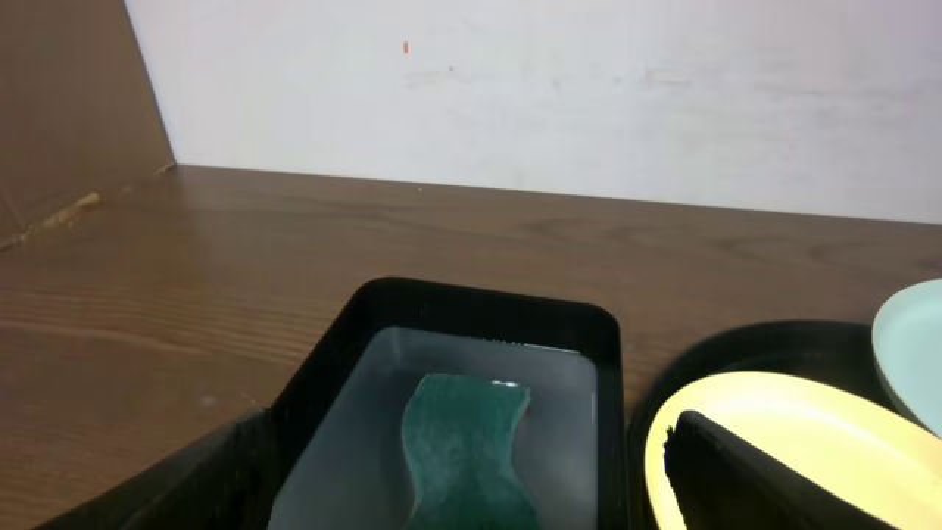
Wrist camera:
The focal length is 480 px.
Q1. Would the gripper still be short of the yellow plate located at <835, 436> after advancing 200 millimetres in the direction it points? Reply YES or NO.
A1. NO

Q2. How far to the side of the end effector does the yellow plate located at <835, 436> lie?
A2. 21.8 centimetres to the right

